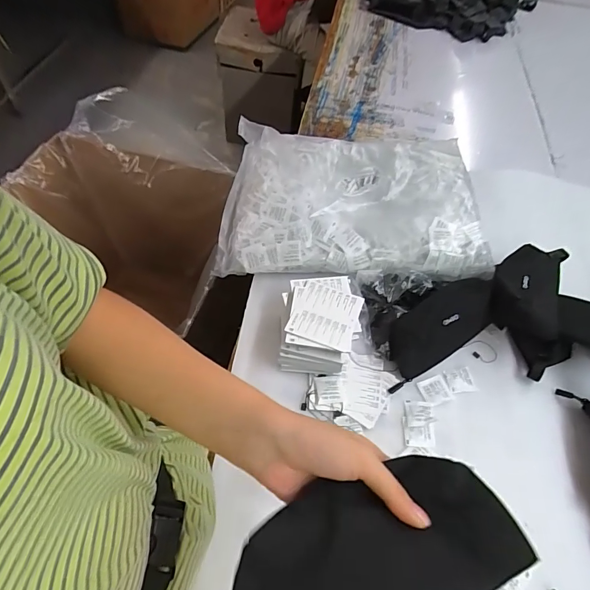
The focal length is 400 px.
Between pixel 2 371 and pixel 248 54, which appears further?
pixel 248 54

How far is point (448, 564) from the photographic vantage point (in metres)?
0.258

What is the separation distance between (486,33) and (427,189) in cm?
113.6

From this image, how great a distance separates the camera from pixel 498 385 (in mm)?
617

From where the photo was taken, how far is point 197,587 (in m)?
0.452

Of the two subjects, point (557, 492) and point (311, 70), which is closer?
point (557, 492)

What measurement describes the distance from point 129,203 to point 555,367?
109.4 cm

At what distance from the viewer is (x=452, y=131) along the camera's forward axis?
1084mm

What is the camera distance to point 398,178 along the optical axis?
2.504 feet

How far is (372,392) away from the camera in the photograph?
58.5cm

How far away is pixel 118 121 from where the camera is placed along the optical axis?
1.064m

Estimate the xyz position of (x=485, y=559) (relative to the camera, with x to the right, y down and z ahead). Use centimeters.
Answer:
(12.4, 17.2, 26.2)

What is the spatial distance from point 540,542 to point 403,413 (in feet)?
0.708

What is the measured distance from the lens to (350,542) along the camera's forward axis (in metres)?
0.252

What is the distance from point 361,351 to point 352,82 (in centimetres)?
87.5

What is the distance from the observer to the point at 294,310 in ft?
1.919

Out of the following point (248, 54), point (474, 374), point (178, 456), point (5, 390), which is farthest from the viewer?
point (248, 54)

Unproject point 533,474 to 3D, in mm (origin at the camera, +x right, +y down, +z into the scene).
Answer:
(319, 241, 539)

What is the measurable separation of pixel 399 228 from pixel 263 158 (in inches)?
11.42

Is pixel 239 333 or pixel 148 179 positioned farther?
pixel 148 179

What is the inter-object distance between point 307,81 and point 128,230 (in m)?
1.443

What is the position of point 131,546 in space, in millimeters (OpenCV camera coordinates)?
(-115, 177, 282)

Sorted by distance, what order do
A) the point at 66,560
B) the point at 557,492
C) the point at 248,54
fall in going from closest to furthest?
the point at 66,560 < the point at 557,492 < the point at 248,54
